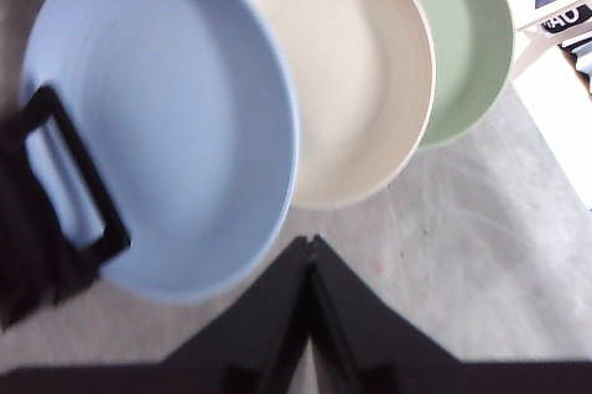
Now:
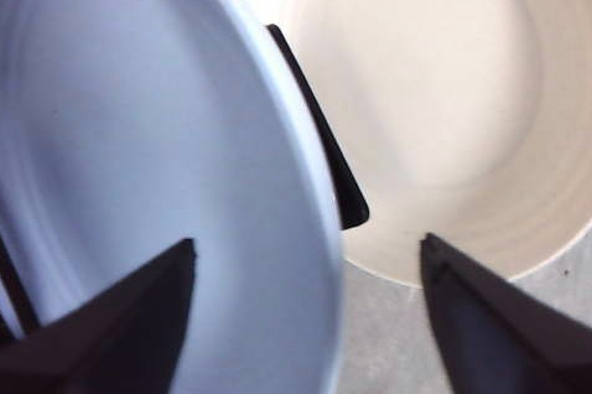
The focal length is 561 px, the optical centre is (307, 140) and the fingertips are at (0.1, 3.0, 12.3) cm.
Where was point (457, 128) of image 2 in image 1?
[344, 105]
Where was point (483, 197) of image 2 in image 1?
[362, 145]
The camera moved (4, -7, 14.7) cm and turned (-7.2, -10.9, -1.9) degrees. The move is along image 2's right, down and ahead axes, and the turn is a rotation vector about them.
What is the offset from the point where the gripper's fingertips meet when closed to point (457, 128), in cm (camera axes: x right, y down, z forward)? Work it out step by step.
Same point in image 1: (344, 105)
Lens distortion: small
Without the rotation = (344, 105) rotated by (7.2, 10.9, 1.9) degrees = (458, 34)
Disparity in y = 34 - 128 = -94 px
Pixels from centre = 34 - 140 = -106 px
Depth = (focal length · move down - pixels from centre · move ahead) / disparity = (561 · (-7) - (-106) · 14.7) / (-94) = (-3927 - (-1558.2)) / (-94) = -2368.8 / (-94) = 25.2 cm
Right of the camera = (x - centre x) · depth / focal length = (457 - 307) · 25.2 / 561 = 6.7 cm
Down from the camera = (y - centre y) · depth / focal length = (128 - 140) · 25.2 / 561 = -0.5 cm
Offset = (right, down, depth) - fingertips = (6.7, -0.5, 25.2) - (0.1, 3.0, 12.3) = (6.6, -3.5, 12.9) cm
Would closing now pinch that exact spot? no
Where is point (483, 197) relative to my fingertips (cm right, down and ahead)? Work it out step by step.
Same point in image 1: (362, 145)
Lens distortion: small
Without the rotation = (362, 145) rotated by (7.2, 10.9, 1.9) degrees = (475, 77)
Disparity in y = 77 - 197 = -120 px
Pixels from centre = 77 - 140 = -63 px
Depth = (focal length · move down - pixels from centre · move ahead) / disparity = (561 · (-7) - (-63) · 14.7) / (-120) = (-3927 - (-926.1)) / (-120) = -3000.9 / (-120) = 25.0 cm
Right of the camera = (x - centre x) · depth / focal length = (483 - 307) · 25.0 / 561 = 7.8 cm
Down from the camera = (y - centre y) · depth / focal length = (197 - 140) · 25.0 / 561 = 2.5 cm
Offset = (right, down, depth) - fingertips = (7.8, 2.5, 25.0) - (0.1, 3.0, 12.3) = (7.7, -0.5, 12.7) cm
Would closing now pinch that exact spot? no
